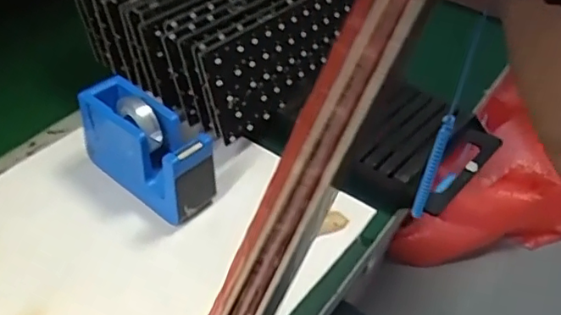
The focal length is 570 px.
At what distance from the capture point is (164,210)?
497 mm

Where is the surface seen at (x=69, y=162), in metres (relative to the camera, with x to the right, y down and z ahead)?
(-0.199, 0.004, 0.543)

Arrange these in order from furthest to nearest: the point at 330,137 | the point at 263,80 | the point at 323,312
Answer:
1. the point at 263,80
2. the point at 323,312
3. the point at 330,137

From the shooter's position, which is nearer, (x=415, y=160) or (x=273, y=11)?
(x=415, y=160)

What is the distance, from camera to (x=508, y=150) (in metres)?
1.41

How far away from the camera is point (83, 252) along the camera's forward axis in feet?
1.53

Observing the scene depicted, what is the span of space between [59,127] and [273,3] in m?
0.25

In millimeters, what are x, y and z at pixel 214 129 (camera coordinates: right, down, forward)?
(-63, -26, 547)

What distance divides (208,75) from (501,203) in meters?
1.09

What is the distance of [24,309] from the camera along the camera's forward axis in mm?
437

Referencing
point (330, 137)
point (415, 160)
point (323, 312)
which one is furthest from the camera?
point (415, 160)

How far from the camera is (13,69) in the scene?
0.74 meters

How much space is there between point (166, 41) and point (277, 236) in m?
0.39

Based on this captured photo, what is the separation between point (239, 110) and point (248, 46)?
6.1 centimetres

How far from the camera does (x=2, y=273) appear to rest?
44.9cm

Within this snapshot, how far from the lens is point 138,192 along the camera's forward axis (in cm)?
51.5

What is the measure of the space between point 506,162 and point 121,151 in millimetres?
1151

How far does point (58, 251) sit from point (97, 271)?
3.7 centimetres

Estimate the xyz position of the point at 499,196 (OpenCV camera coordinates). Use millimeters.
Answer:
(535, 94, 1402)

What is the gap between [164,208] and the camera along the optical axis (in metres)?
0.50

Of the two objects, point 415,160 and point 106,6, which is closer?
point 415,160

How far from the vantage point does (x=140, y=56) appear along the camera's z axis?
1.841ft

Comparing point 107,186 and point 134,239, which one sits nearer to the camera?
point 134,239
